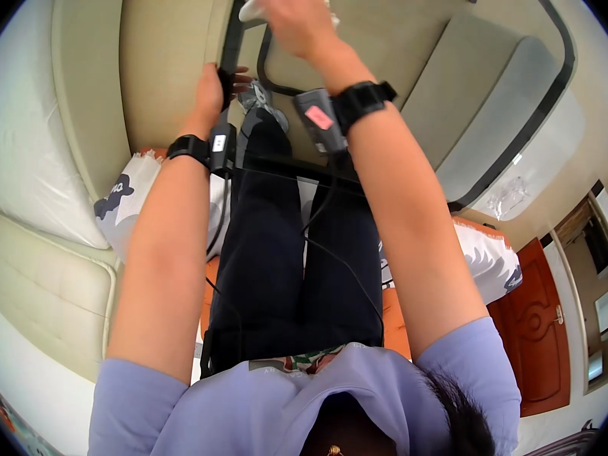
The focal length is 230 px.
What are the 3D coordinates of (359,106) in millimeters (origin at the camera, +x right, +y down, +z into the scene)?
(54, -117, 199)

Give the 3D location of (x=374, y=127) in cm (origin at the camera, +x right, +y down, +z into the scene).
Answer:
(6.8, -9.6, 20.3)

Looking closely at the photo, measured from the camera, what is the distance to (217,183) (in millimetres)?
696

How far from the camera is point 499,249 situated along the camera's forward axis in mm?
1071

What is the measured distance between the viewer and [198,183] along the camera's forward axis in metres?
0.24

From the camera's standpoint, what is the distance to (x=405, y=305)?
203mm

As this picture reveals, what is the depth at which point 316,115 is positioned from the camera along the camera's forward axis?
0.673ft

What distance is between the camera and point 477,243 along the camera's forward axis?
41.42 inches

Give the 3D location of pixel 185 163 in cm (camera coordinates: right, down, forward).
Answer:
(-13.5, -7.4, 23.4)

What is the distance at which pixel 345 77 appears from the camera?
0.19 m

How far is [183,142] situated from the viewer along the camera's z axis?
0.807 feet

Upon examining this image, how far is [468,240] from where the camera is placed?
3.464 feet
